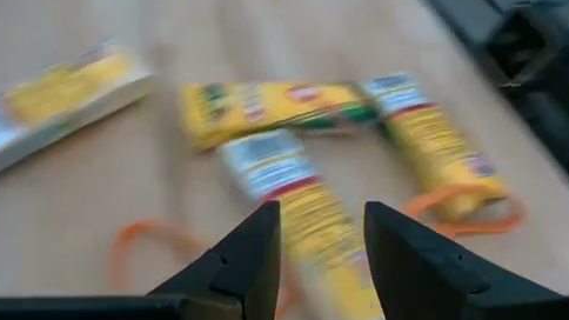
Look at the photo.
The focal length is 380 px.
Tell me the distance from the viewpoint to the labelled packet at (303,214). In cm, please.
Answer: About 15.7 cm
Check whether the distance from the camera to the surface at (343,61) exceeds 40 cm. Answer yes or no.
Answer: No
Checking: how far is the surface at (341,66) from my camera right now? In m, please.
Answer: About 0.254 m
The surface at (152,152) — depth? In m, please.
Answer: About 0.185 m
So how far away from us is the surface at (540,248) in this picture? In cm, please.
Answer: About 19.7 cm
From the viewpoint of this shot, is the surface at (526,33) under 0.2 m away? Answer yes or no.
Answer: No
